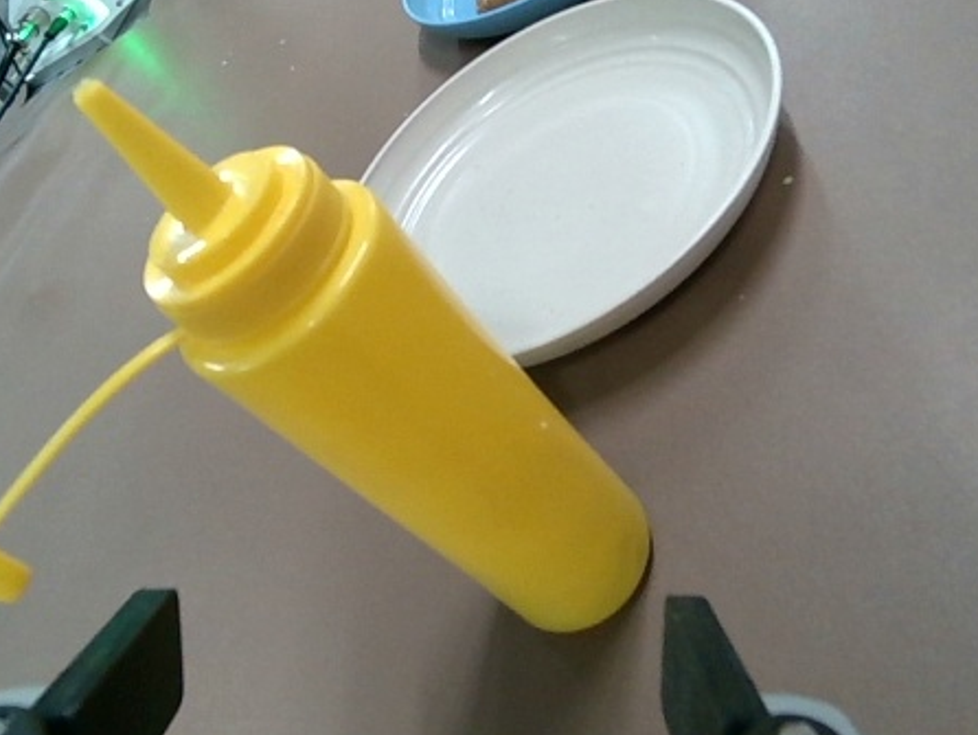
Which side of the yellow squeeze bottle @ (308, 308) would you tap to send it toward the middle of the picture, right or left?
Left.
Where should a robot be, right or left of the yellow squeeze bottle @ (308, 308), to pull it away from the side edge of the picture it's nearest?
Right.
